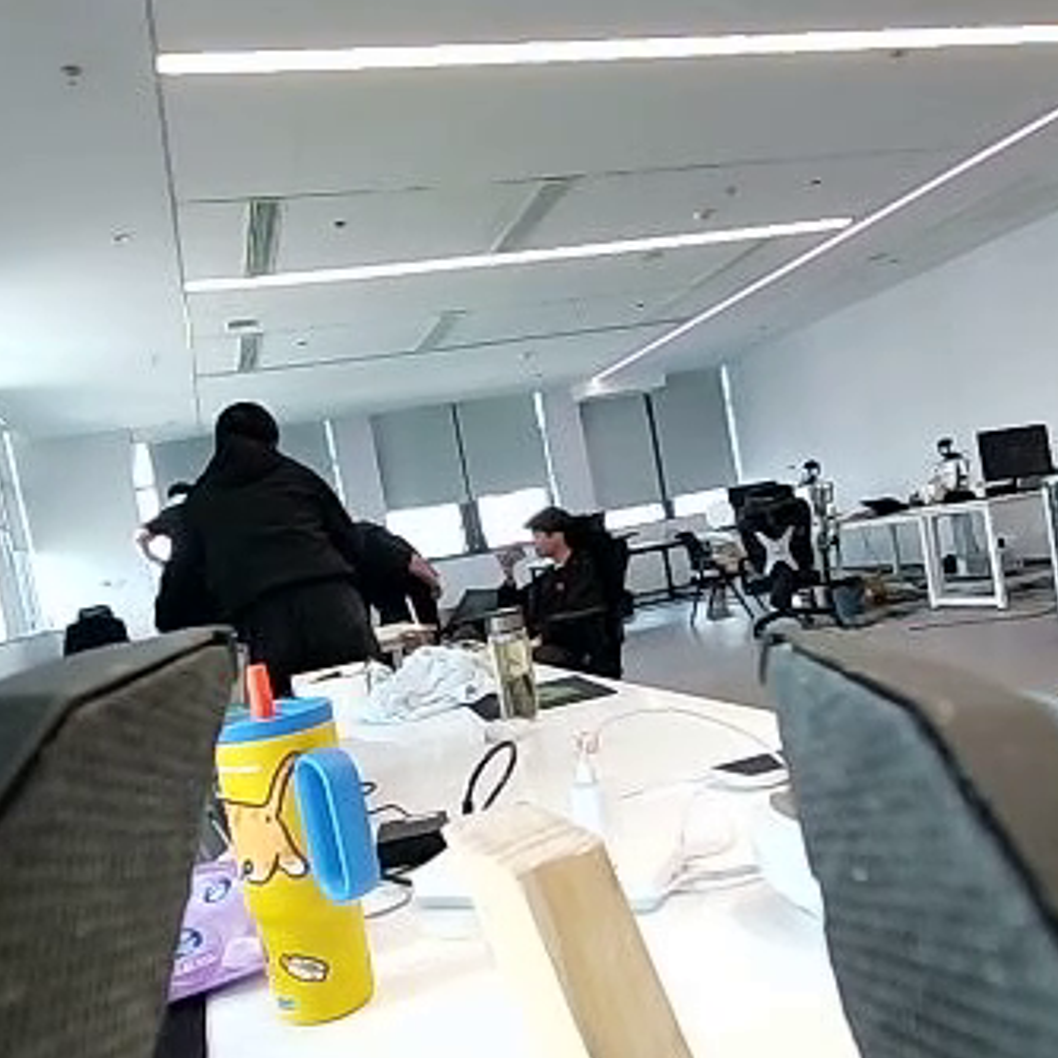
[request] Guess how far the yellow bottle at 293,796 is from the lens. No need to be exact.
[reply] 62 centimetres
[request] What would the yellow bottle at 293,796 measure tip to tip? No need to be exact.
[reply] 21 centimetres
